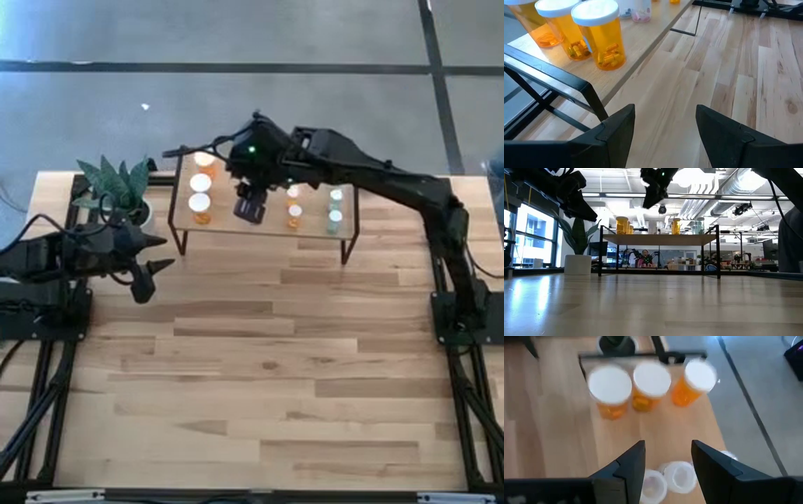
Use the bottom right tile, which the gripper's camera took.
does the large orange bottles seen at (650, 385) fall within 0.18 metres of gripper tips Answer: Yes.
